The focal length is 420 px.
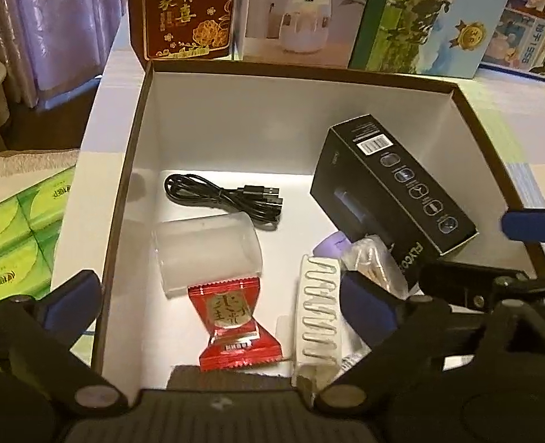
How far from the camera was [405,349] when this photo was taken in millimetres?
78

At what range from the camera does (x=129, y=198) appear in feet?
0.731

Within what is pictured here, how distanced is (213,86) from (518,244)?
0.240 m

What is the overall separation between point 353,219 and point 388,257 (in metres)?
0.052

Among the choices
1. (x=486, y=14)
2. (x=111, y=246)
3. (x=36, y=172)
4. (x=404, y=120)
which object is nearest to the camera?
(x=111, y=246)

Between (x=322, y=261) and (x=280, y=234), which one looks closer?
(x=322, y=261)

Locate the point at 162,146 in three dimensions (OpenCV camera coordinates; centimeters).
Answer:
(-9.0, -6.1, 33.2)

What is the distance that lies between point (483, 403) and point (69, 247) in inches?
12.40

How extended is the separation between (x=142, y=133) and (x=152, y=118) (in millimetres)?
41

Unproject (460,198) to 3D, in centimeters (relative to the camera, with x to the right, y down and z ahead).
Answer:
(15.0, -1.5, 31.1)

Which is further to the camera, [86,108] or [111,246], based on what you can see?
[86,108]

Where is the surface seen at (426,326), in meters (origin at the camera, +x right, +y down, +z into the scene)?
(0.035, 0.024, 0.088)

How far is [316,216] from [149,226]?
0.461 ft

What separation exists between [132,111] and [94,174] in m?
0.089

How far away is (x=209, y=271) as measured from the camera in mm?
293

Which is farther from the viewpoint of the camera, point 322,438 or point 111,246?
point 111,246

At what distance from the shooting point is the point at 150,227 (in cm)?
30.7

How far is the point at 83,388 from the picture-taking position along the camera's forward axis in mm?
61

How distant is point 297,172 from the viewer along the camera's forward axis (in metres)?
0.374

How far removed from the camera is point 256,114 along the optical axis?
317 millimetres

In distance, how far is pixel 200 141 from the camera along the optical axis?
0.333 m

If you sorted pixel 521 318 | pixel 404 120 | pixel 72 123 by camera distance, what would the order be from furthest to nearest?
1. pixel 72 123
2. pixel 404 120
3. pixel 521 318

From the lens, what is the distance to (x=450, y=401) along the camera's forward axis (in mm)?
60
